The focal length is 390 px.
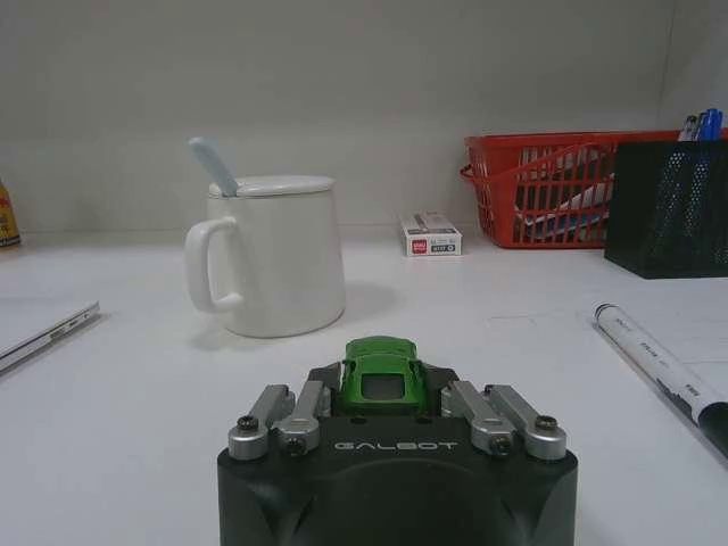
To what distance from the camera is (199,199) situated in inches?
24.60

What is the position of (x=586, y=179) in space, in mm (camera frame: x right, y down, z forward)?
(245, -89, 425)

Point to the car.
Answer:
(383, 371)

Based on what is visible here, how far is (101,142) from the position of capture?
604 mm

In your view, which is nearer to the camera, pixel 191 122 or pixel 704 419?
pixel 704 419

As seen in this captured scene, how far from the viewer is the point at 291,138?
583 millimetres

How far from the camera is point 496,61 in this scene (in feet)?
1.759

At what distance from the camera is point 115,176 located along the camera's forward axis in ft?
2.027

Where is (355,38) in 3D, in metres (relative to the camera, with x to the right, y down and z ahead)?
(-0.009, -0.307, 0.537)

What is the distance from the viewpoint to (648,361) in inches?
8.54

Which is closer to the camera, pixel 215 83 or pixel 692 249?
pixel 692 249

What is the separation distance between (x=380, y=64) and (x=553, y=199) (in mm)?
299

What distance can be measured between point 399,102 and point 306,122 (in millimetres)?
138

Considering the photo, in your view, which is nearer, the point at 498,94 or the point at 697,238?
the point at 697,238

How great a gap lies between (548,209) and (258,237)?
1.112 ft

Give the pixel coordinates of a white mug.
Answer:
[278, 256]

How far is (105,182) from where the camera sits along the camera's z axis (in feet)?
2.038

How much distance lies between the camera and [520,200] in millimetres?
445

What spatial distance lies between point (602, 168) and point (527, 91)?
0.191 m
